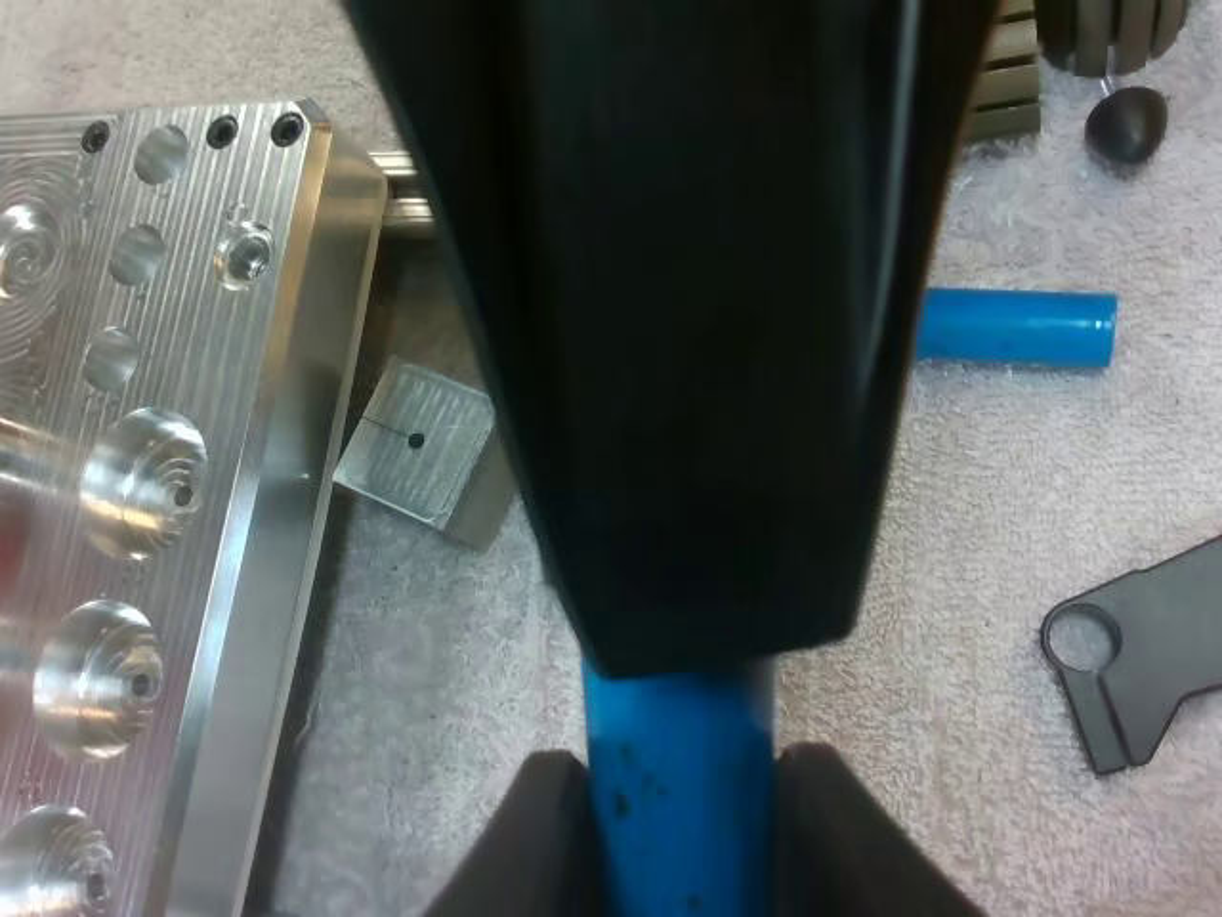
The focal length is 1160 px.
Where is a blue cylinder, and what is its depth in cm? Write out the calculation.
Location: (978, 325)
Edge pixels: (1015, 362), (1017, 291)
Apparent span = √((1017 − 1015)² + (362 − 291)²) = 71 px
True span ≈ 1.7 cm
Distance from the camera = focal length × true span / apparent span = 1160 × 1.7 / 71 = 27.8 cm
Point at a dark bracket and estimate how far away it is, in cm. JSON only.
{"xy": [1159, 612], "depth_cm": 26.3}
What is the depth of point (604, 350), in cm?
7.2
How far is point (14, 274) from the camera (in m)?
0.342
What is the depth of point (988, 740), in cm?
28.0
